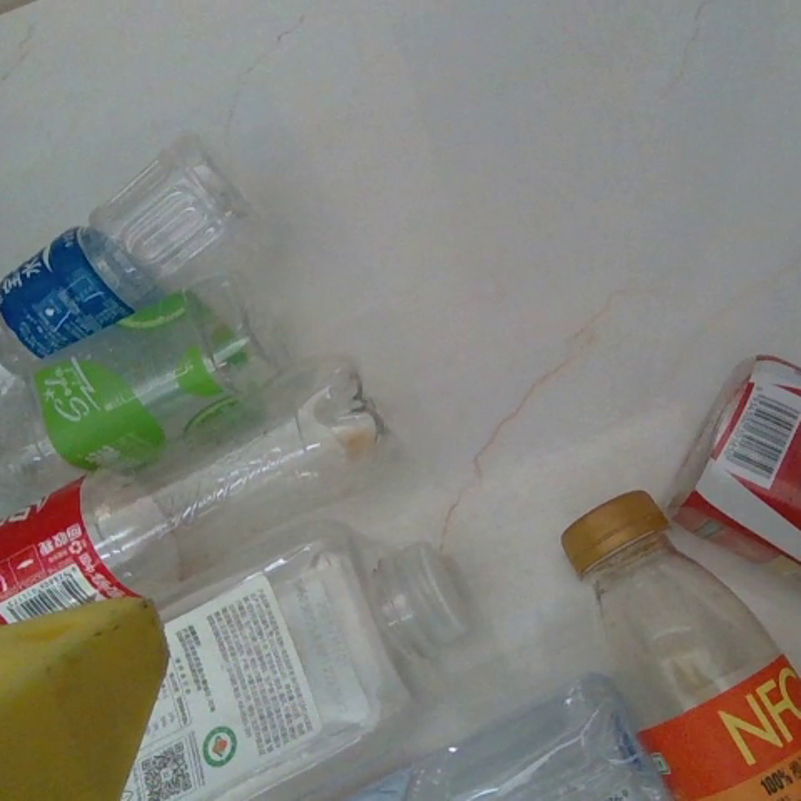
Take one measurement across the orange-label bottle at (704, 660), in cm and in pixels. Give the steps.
Physical size ≈ 5.3 cm
Opposite edges: (625, 696), (767, 633)
Apparent size = √((767 − 625)² + (696 − 633)²) = 155 px
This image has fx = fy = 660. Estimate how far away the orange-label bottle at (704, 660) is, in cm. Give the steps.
Depth = focal length × physical size / apparent size = 660 × 5.3 / 155 = 22.6 cm
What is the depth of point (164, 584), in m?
0.260
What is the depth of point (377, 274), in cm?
33.8
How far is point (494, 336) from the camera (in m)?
0.318
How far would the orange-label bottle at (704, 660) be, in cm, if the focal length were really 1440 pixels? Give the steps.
Depth = focal length × physical size / apparent size = 1440 × 5.3 / 155 = 49.2 cm
